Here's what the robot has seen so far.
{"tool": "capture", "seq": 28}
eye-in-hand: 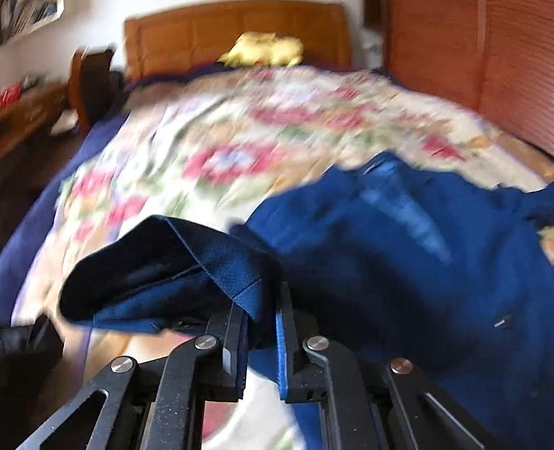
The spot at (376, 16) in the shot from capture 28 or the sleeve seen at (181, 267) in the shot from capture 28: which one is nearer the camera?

the sleeve seen at (181, 267) in the shot from capture 28

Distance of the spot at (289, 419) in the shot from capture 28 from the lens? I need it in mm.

181 millimetres

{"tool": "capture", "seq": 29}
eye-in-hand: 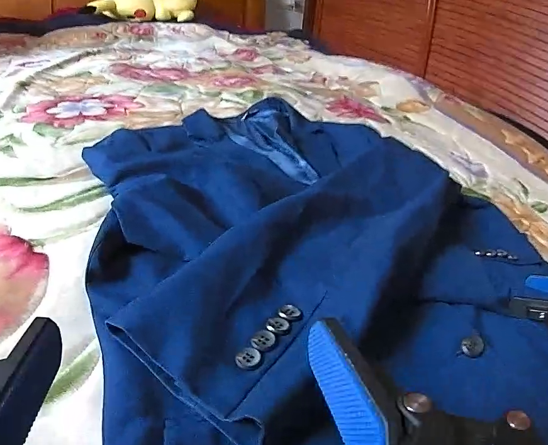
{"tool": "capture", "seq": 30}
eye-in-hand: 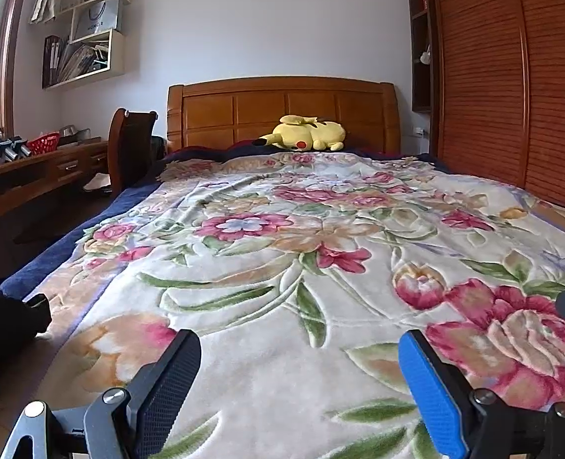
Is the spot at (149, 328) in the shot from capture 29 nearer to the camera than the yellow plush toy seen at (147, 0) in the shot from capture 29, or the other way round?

the spot at (149, 328) in the shot from capture 29

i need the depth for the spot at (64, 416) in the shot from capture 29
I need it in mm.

165 millimetres

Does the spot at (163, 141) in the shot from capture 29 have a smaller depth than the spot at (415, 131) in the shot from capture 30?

yes

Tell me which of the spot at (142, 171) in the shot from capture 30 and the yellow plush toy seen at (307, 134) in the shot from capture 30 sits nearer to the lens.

the spot at (142, 171) in the shot from capture 30

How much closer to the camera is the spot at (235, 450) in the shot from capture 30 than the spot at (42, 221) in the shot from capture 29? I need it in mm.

120 millimetres

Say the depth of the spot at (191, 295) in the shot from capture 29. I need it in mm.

232 millimetres

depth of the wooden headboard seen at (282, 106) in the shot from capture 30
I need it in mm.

1749 millimetres

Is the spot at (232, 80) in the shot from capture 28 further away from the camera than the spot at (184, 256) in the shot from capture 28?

yes

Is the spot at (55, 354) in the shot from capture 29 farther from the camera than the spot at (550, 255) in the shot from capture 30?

no

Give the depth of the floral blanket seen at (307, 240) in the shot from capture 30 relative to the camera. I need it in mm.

560 millimetres

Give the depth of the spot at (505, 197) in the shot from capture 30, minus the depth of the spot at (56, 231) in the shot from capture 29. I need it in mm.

425 millimetres

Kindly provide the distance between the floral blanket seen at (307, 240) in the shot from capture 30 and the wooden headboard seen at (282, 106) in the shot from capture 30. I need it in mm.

1412 millimetres

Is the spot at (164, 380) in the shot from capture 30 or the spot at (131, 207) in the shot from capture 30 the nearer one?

the spot at (164, 380) in the shot from capture 30

